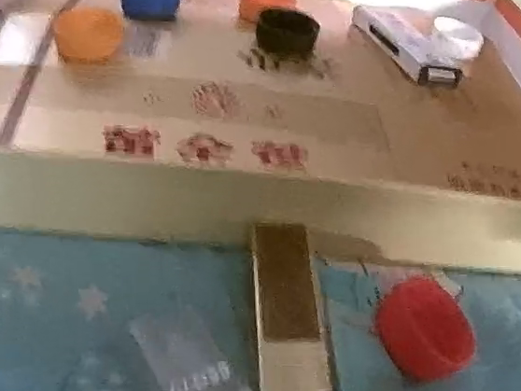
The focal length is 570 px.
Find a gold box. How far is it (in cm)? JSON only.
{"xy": [289, 319], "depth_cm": 14.5}
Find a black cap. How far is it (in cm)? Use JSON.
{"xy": [287, 32], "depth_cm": 24.6}
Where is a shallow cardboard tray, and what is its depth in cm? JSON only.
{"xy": [135, 207], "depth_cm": 16.5}
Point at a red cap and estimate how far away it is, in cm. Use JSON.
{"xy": [425, 330], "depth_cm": 15.1}
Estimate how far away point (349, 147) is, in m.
0.219
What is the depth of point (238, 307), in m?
0.165
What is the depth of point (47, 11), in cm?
26.1
